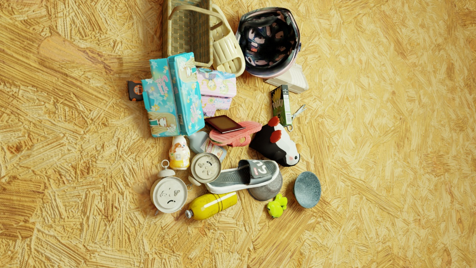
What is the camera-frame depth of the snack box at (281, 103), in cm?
125.9
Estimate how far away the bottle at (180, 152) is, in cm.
102.9
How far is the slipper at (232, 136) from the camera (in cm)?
112.3
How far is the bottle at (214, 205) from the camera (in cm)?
106.0
